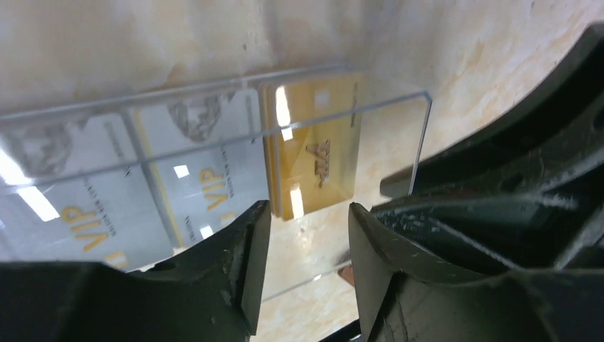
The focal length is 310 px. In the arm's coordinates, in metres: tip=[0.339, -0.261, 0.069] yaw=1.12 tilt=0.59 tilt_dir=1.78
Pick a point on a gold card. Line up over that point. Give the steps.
Gold card: pixel (311, 152)
Spot straight below the gripper: (275, 174)
Gap right in the picture ≈ 0.024 m
Gap up in the picture ≈ 0.008 m
Picture right, in the arm's axes = (cos(yaw), sin(yaw)) = (cos(1.12), sin(1.12)) = (0.436, 0.900)
Picture up, in the arm's axes = (-sin(yaw), cos(yaw)) = (-0.900, 0.436)
Move = gap right × picture right + gap up × picture up = 0.024 × (0.436, 0.900) + 0.008 × (-0.900, 0.436) = (0.003, 0.025) m
Target = tip + move = (0.339, -0.261) + (0.003, 0.025) = (0.342, -0.236) m
Length of the move = √(0.003² + 0.025²) = 0.025 m
Lined up before the move (within 0.02 m)? 0.025 ≥ 0.02, so no
